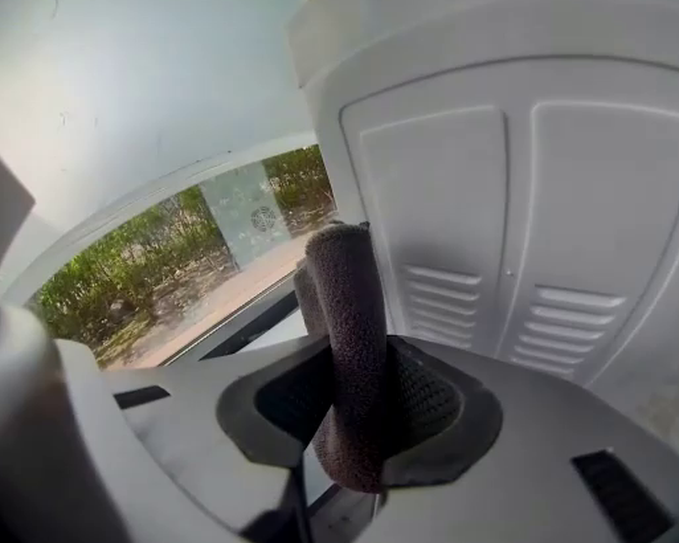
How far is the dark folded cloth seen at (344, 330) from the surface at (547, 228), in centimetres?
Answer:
Approximately 10.6 centimetres.
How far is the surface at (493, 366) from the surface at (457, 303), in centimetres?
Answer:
Approximately 6.1 centimetres.
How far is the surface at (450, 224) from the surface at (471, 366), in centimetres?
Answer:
Approximately 7.0 centimetres.
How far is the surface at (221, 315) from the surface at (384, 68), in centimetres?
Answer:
Approximately 63.5 centimetres.
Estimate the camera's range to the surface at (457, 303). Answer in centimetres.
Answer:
Roughly 12.0 centimetres from the viewpoint.
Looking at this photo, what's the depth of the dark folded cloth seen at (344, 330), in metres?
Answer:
Estimated at 0.094 metres.
